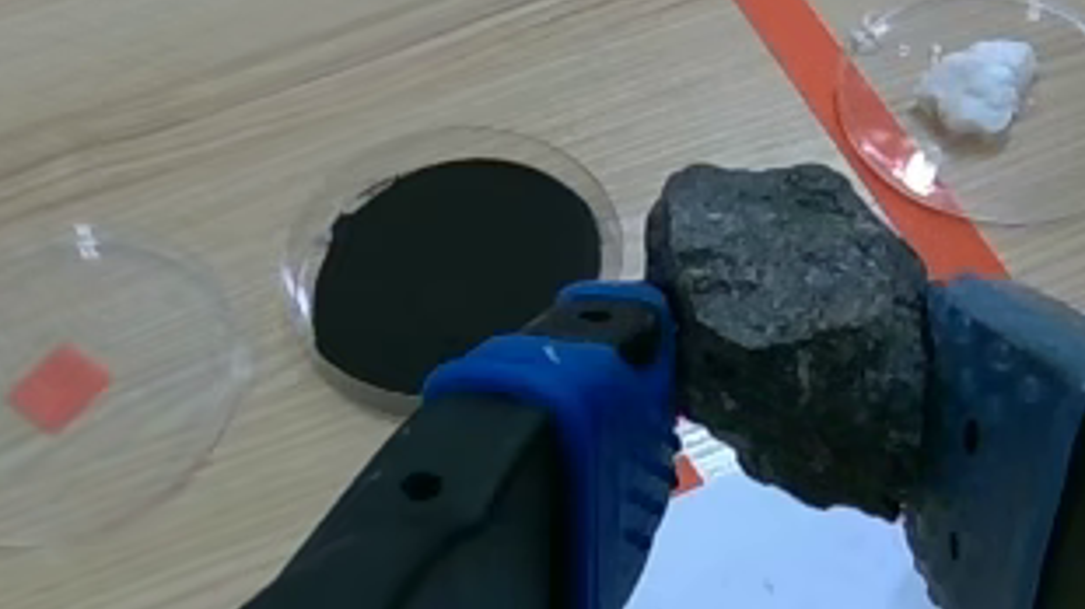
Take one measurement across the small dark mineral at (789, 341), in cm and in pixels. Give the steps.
Real span: about 2.4 cm
Opposite edges: (680, 341), (925, 341)
Span in pixels = 925 - 680 = 245 px
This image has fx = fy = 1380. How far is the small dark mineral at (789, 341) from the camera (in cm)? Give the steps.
Depth = focal length * real span / span in pixels = 1380 * 2.4 / 245 = 13.5 cm
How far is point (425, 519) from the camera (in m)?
0.097
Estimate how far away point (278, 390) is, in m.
0.343
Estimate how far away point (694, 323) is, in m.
0.138
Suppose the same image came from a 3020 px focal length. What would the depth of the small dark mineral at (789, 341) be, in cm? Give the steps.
Depth = focal length * real span / span in pixels = 3020 * 2.4 / 245 = 29.6 cm
